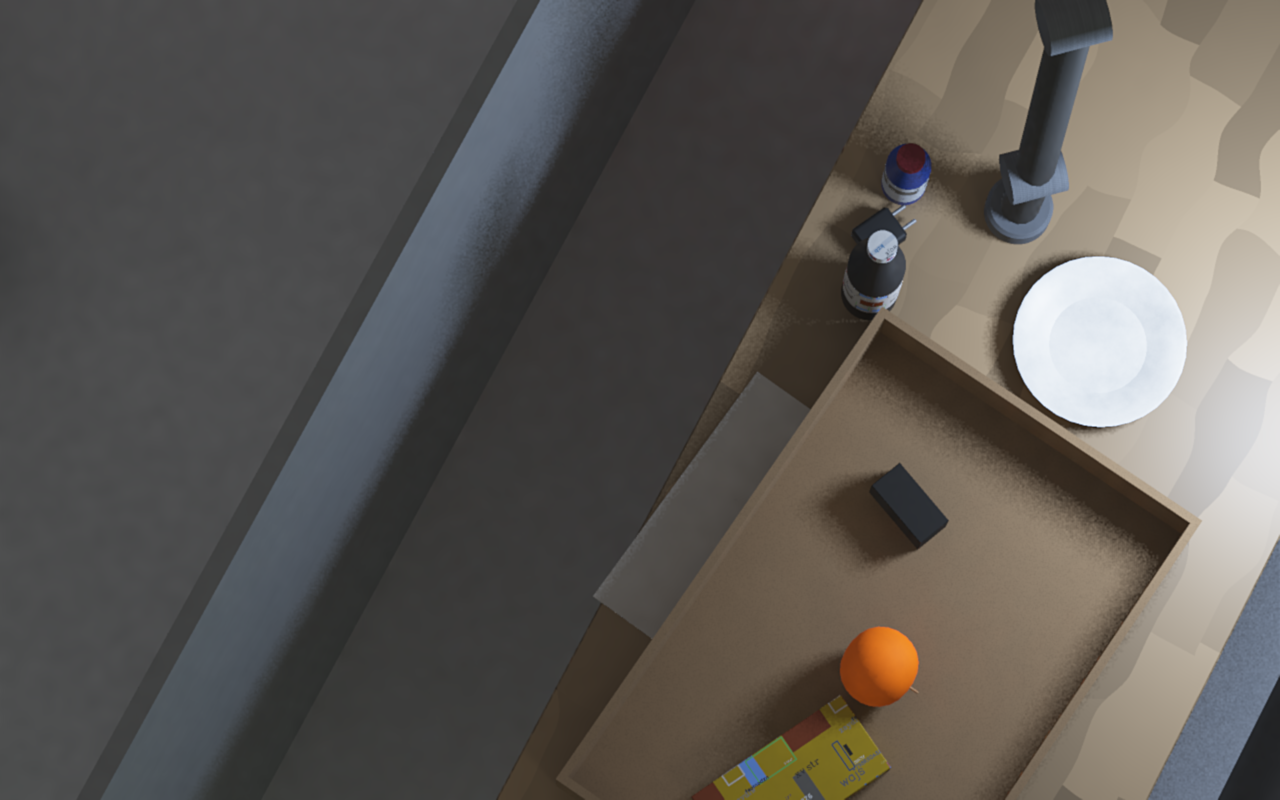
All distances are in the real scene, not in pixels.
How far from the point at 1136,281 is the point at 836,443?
1.191ft

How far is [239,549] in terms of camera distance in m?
4.06

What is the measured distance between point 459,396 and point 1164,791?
97.8 centimetres

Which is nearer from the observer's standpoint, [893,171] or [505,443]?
[893,171]

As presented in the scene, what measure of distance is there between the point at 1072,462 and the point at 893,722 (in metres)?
0.34

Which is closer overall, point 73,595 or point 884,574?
point 884,574

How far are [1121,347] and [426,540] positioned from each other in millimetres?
1051

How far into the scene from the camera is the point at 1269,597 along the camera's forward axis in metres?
5.22

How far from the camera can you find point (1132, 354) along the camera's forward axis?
179.08 inches

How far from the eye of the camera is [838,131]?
5326 mm

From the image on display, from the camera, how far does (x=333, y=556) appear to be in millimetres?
4710

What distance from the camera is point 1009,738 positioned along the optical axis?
447.3cm

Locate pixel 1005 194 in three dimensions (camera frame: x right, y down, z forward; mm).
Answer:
(383, -215, 4490)

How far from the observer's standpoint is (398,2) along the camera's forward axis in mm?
5352

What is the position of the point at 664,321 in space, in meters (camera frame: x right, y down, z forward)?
(0.030, -0.097, 5.280)

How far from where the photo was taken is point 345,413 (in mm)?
4273
